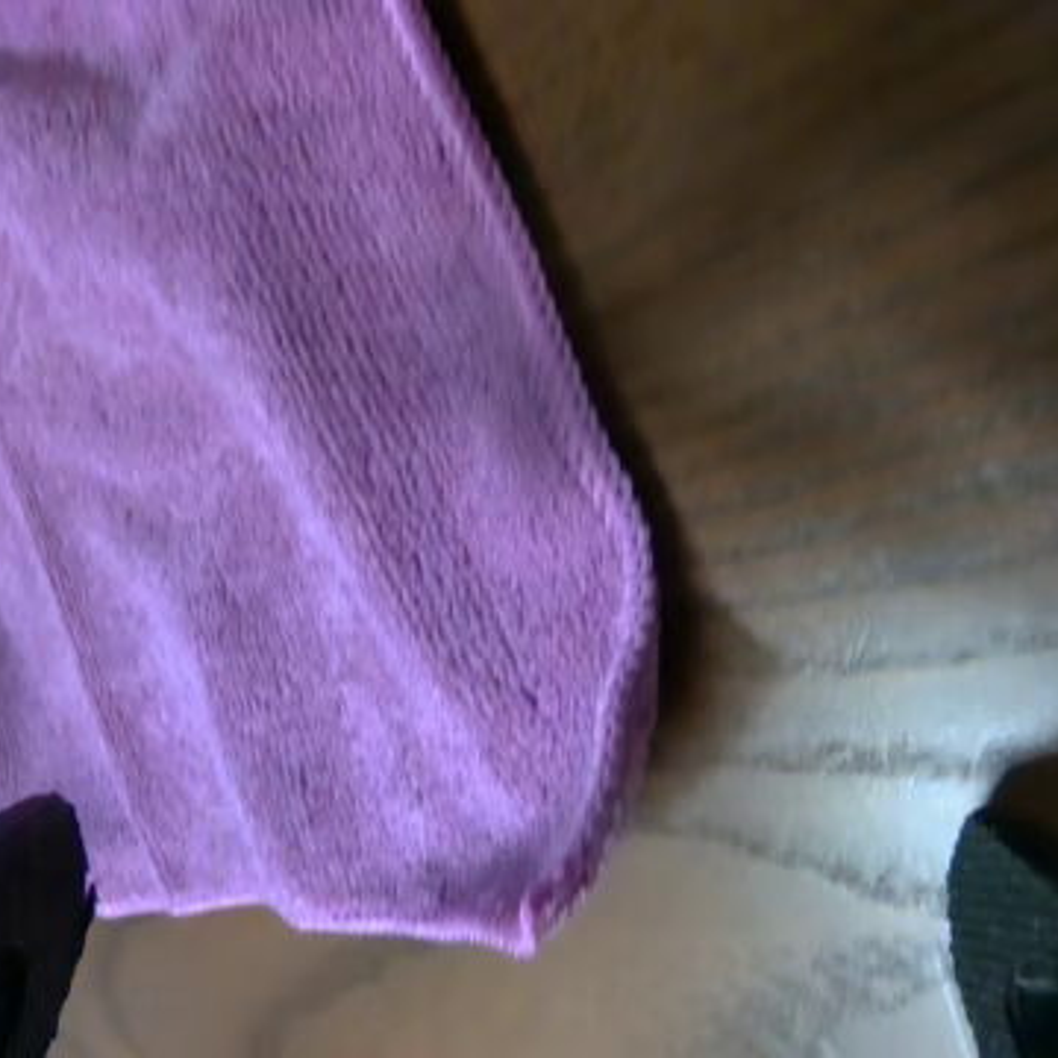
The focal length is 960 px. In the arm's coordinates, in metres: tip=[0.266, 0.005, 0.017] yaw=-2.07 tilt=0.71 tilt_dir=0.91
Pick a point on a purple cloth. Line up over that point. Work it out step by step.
Purple cloth: at (218, 483)
Spot straight below the gripper: (646, 766)
Error right in the image ≈ -0.097 m
Error up in the image ≈ 0.014 m
Image right, in the arm's axes = (cos(yaw), sin(yaw)) = (cos(-2.07), sin(-2.07)) = (-0.479, -0.878)
Image up, in the arm's axes = (-sin(yaw), cos(yaw)) = (0.878, -0.479)
Move = error right × image right + error up × image up = -0.097 × (-0.479, -0.878) + 0.014 × (0.878, -0.479) = (0.059, 0.078) m
New position = tip + move = (0.266, 0.005) + (0.059, 0.078) = (0.325, 0.083) m
Distance to move = √(0.059² + 0.078²) = 0.098 m
Lined up to begin with (within 0.02 m)? 0.098 ≥ 0.02, so no
